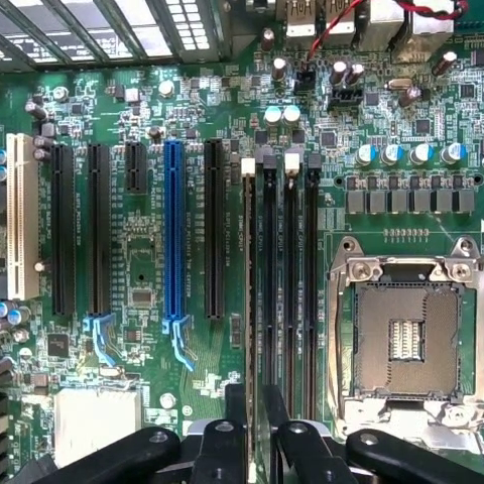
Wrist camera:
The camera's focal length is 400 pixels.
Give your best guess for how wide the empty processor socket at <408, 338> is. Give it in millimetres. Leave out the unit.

47

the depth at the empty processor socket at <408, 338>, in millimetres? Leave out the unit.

197

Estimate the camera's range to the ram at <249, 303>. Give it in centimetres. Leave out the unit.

19.0

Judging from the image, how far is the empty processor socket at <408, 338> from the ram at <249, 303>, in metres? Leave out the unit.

0.083

